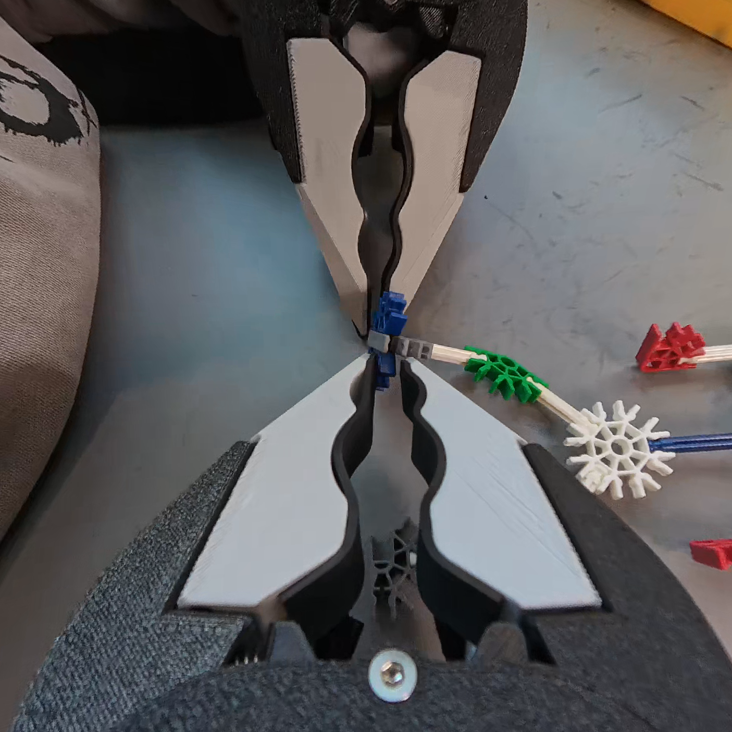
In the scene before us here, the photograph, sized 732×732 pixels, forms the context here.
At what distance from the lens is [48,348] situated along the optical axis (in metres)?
0.170

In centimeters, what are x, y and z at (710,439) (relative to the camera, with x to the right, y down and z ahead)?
(12.6, 2.8, 14.3)

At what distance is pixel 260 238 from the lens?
0.226 m

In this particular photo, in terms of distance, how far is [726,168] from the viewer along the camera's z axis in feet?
0.709

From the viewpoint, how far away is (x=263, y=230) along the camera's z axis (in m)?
0.229

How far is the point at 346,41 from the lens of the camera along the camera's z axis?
165 millimetres

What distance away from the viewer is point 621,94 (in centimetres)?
24.7

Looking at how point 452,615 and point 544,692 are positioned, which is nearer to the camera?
point 544,692

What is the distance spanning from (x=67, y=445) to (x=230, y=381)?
7.3 cm

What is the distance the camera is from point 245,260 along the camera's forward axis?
0.726ft

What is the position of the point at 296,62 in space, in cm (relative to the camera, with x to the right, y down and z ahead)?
(-2.1, -9.6, 14.8)

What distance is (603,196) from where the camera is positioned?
217 mm

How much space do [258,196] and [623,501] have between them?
0.749 feet

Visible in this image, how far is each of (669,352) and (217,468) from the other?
0.169m

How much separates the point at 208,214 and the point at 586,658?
0.810ft

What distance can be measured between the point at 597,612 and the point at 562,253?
18.3cm

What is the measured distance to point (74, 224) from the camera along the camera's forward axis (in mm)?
199

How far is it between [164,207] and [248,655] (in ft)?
0.787

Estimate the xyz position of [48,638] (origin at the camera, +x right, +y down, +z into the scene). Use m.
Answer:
(-0.116, 0.101, 0.153)
